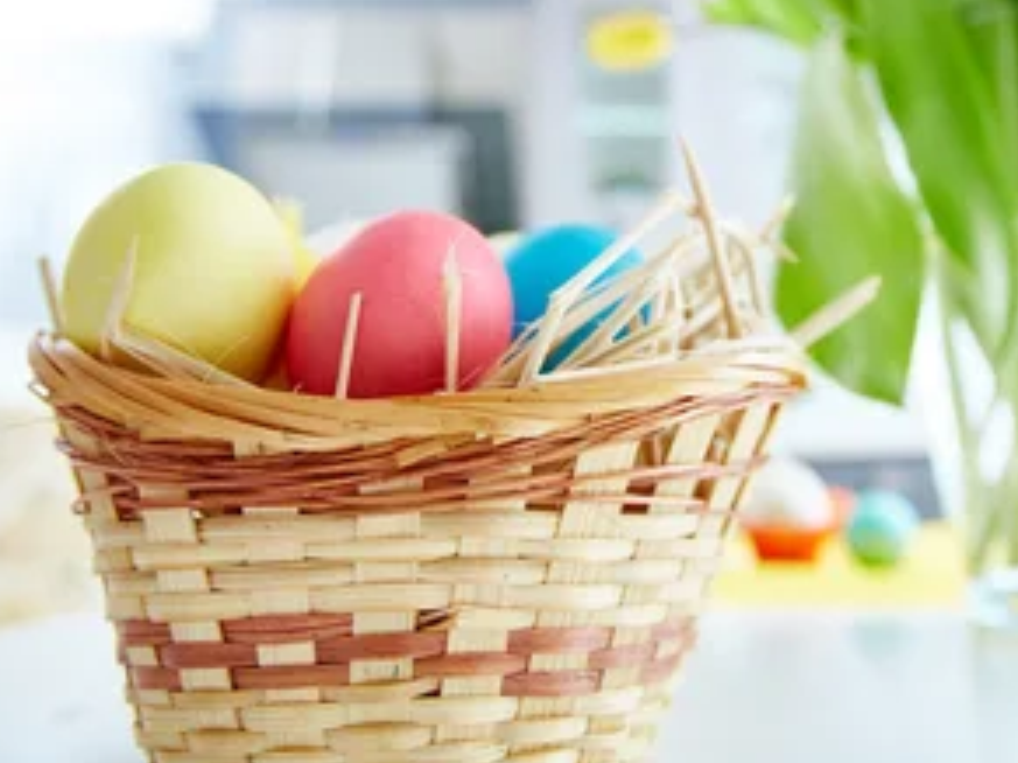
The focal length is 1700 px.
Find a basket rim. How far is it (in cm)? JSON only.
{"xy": [407, 411], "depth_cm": 29.4}
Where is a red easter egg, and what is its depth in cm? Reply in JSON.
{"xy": [400, 309], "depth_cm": 33.2}
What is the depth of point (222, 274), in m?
0.34
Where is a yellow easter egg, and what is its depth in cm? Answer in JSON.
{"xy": [187, 267], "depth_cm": 33.4}
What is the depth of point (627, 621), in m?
0.33
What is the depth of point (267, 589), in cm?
30.3
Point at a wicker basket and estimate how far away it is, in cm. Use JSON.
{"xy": [418, 568], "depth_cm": 30.5}
